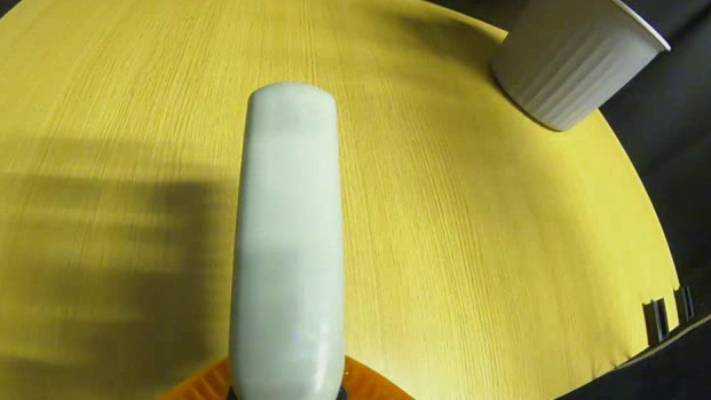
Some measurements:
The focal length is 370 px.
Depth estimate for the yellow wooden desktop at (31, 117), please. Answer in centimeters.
about 21.0 centimeters
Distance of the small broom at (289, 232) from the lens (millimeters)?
about 114 millimeters
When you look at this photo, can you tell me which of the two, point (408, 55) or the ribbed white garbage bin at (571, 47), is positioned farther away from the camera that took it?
point (408, 55)
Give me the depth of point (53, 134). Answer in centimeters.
about 21.3 centimeters
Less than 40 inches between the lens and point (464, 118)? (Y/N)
Y
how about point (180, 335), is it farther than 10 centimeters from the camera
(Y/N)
Y
